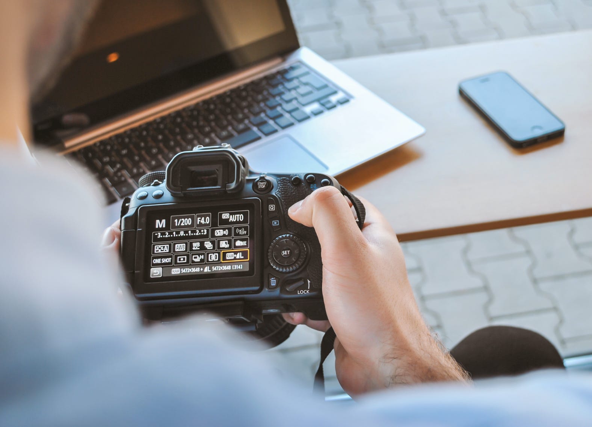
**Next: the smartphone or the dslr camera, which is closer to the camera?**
the dslr camera

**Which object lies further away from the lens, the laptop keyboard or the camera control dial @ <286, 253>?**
the laptop keyboard

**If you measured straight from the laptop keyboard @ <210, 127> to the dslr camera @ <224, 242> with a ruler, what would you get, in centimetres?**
16 centimeters

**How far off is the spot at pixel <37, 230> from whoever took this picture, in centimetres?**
33 centimeters

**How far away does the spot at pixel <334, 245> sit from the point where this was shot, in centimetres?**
49 centimeters

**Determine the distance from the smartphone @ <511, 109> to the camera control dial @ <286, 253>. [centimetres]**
26 centimeters

